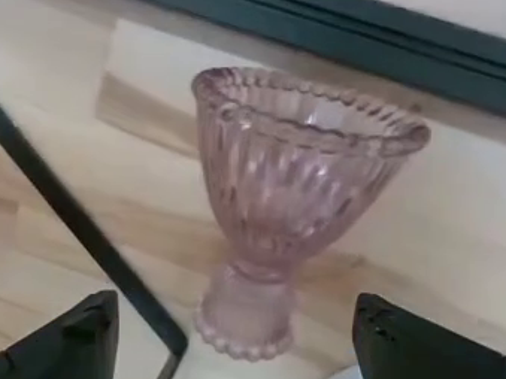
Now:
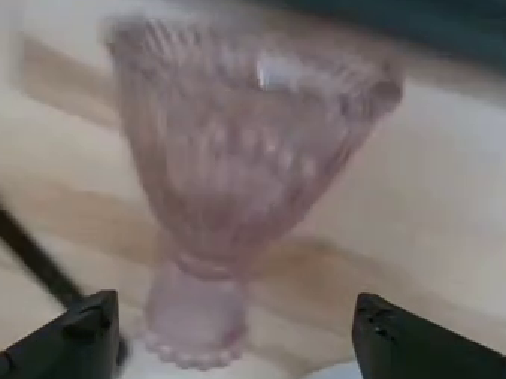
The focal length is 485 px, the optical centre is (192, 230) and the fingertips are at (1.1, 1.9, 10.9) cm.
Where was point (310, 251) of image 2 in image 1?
[348, 264]
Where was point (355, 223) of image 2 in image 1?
[388, 241]
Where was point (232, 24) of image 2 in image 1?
[295, 74]
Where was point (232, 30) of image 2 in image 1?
[292, 76]
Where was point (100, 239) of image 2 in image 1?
[169, 247]
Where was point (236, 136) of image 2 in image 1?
[292, 165]
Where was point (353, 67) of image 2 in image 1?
[390, 111]
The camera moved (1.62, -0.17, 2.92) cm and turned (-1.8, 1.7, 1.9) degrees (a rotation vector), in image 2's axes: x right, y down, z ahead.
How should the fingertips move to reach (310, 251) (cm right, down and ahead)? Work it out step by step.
Match in image 1: (348, 264)
Lens distortion: small
Without the rotation = (348, 264) rotated by (1.8, -1.7, -1.9) degrees = (333, 244)
Disparity in x = 333 − 310 = 23 px
Pixels from centre = 333 − 192 = 141 px
Depth = (focal length × move right − pixels from centre × move ahead) / disparity = (485 × 1.62 − 141 × 2.92) / 23 = (785.7 − 411.72) / 23 = 373.98 / 23 = 16.3 cm
Right of the camera = (x − centre x) × depth / focal length = (310 − 192) × 16.3 / 485 = 4.0 cm
Down from the camera = (y − centre y) × depth / focal length = (251 − 230) × 16.3 / 485 = 0.7 cm
From the fingertips = (right, down, depth) − fingertips = (4.0, 0.7, 16.3) − (1.1, 1.9, 10.9) = (2.9, -1.2, 5.4) cm
Would the fingertips close on that exact spot? no
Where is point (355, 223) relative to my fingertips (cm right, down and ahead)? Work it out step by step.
Match in image 1: (388, 241)
Lens distortion: small
Without the rotation = (388, 241) rotated by (1.8, -1.7, -1.9) degrees = (371, 220)
Disparity in x = 371 − 355 = 16 px
Pixels from centre = 371 − 192 = 179 px
Depth = (focal length × move right − pixels from centre × move ahead) / disparity = (485 × 1.62 − 179 × 2.92) / 16 = (785.7 − 522.68) / 16 = 263.02 / 16 = 16.4 cm
Right of the camera = (x − centre x) × depth / focal length = (355 − 192) × 16.4 / 485 = 5.5 cm
Down from the camera = (y − centre y) × depth / focal length = (223 − 230) × 16.4 / 485 = -0.2 cm
From the fingertips = (right, down, depth) − fingertips = (5.5, -0.2, 16.4) − (1.1, 1.9, 10.9) = (4.4, -2.1, 5.5) cm
Would the fingertips close on that exact spot? no
